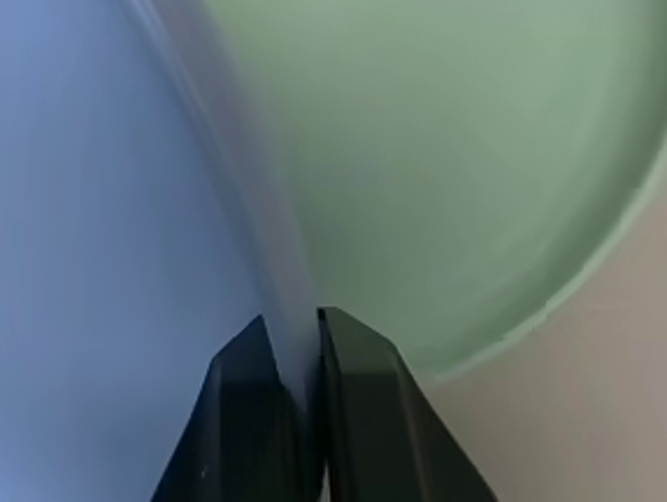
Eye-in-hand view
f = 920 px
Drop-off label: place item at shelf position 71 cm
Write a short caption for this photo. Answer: Gripper holding a blue dish's rim beside a green one
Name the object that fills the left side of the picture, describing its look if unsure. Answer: A smooth blue object with a curved rim
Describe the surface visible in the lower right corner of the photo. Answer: It is a plain, pale pinkish-beige surface.
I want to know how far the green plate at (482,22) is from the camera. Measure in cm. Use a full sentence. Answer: From where the picture was taken, the green plate at (482,22) is about 23.4cm away.
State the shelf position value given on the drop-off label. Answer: The label gives a shelf position of 71 cm.
